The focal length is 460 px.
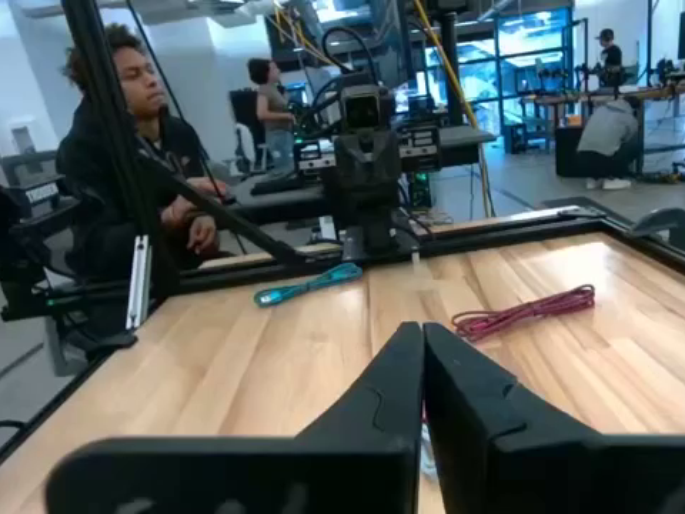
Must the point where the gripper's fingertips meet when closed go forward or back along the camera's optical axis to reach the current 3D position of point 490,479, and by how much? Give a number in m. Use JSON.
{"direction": "back", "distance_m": 0.047}

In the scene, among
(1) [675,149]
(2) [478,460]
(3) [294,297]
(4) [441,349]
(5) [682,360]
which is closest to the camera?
(2) [478,460]

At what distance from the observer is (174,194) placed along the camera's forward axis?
0.819m

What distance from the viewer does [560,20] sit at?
4.295 m

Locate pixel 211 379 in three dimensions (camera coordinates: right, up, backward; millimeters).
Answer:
(-139, -132, -511)

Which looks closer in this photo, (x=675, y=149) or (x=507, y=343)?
(x=507, y=343)

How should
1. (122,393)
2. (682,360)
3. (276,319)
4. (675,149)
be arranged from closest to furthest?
1. (682,360)
2. (122,393)
3. (276,319)
4. (675,149)

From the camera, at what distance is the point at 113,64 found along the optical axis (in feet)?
2.254

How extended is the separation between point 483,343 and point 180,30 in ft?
15.863

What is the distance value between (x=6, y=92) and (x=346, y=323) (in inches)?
199.20

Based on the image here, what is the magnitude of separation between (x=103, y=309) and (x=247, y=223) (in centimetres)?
29.0

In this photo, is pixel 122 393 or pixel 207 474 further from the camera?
pixel 122 393

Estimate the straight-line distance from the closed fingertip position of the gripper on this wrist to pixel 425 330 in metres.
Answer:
0.009

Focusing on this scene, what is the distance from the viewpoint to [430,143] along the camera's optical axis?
58.8cm

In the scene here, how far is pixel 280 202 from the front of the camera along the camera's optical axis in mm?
1243

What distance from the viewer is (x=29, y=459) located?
43.6 cm

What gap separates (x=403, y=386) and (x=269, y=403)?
0.402 meters

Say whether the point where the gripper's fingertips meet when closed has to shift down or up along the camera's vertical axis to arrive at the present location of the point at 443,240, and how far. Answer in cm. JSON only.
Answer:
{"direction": "up", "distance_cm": 4.7}

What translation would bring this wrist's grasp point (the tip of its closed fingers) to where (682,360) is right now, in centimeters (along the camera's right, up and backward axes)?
(28.2, -7.3, -27.5)

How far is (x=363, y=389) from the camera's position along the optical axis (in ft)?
0.235

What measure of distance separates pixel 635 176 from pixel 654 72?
968 mm

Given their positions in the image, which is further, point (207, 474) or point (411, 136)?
point (411, 136)

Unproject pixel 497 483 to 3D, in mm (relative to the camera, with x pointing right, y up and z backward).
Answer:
(20, -30, -58)

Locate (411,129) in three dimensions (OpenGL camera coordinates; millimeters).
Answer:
(89, 162, -584)

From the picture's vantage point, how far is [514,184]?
463.9 centimetres

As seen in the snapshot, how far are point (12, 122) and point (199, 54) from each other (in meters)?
1.752

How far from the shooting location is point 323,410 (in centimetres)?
41.9
